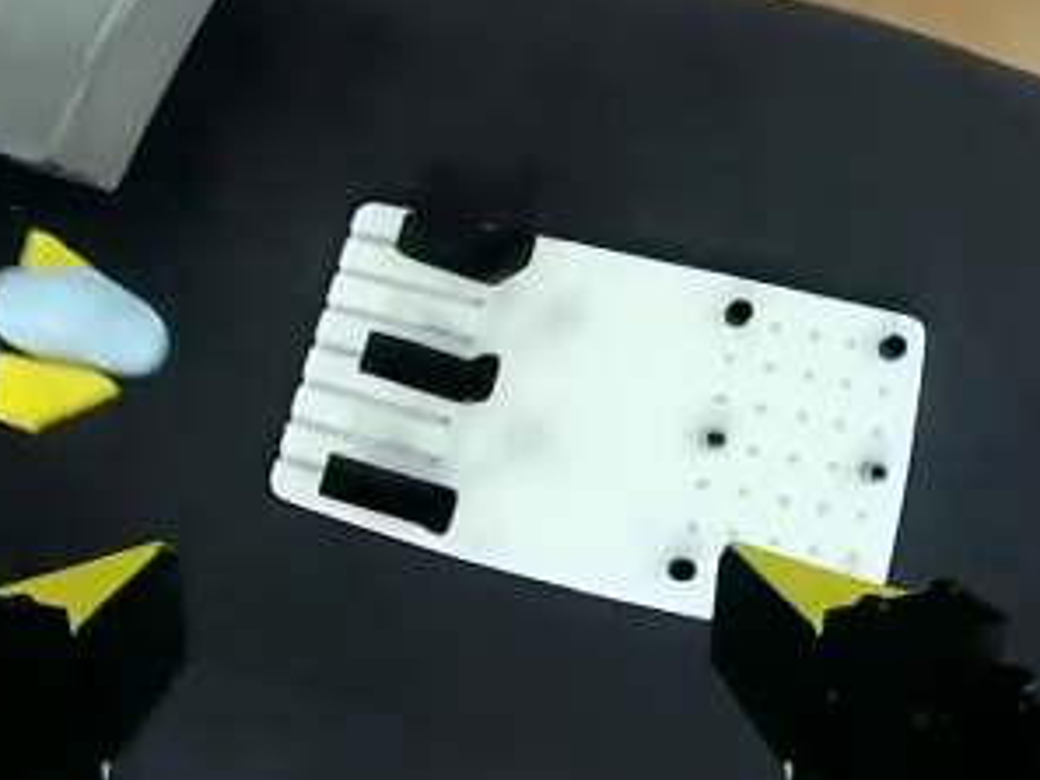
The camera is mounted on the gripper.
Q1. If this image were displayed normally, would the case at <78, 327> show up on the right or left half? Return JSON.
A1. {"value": "left"}

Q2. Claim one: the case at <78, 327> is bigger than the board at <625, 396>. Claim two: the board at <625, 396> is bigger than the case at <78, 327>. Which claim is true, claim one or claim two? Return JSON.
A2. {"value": "claim two"}

